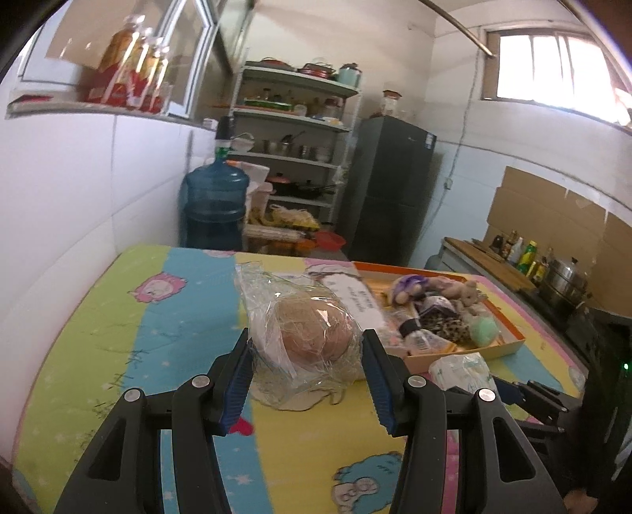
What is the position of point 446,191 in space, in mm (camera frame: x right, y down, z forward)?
(1252, -725, 1936)

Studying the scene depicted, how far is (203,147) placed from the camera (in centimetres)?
105.6

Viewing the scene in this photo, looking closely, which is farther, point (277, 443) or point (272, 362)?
point (277, 443)

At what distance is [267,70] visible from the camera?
1.425m

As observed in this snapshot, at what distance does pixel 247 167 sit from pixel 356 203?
1140 mm

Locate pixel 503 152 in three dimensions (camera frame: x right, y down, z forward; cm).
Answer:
(147.5, -91.0, 127.7)

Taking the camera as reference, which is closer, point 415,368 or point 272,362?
point 272,362

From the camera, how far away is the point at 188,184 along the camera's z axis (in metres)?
0.838

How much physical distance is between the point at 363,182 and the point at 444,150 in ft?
3.057

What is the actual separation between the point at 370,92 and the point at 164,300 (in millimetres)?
2631

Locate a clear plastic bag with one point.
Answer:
(312, 330)

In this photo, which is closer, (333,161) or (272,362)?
(272,362)

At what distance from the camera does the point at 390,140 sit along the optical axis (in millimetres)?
1734

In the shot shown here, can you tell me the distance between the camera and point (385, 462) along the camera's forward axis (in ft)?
0.520

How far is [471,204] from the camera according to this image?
65.43 inches

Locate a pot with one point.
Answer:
(561, 277)

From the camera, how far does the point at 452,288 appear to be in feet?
1.234

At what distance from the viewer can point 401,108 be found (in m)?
2.100

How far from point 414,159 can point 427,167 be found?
162 mm
